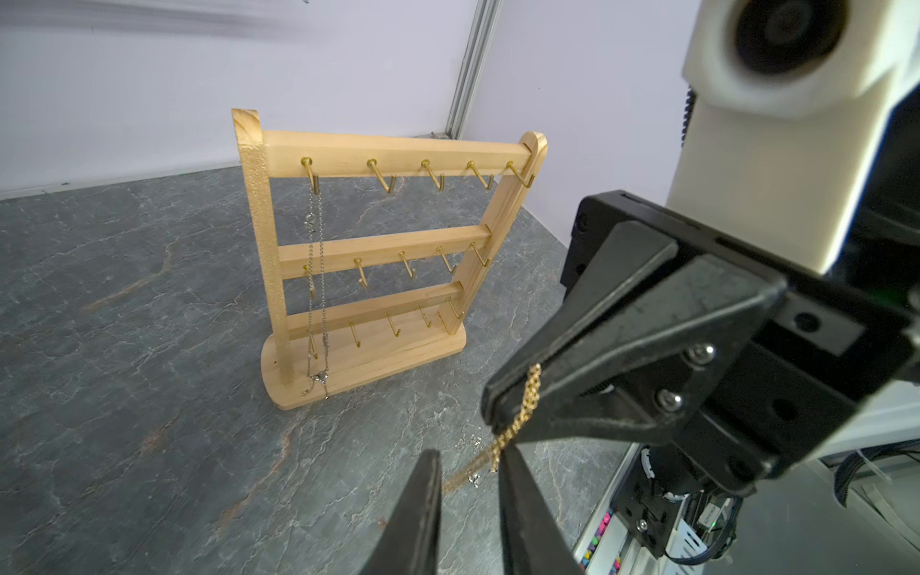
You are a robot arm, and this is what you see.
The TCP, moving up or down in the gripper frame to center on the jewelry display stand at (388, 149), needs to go 6.5 cm up.
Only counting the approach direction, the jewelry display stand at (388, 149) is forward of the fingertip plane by 17.1 cm.
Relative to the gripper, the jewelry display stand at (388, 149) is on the left.
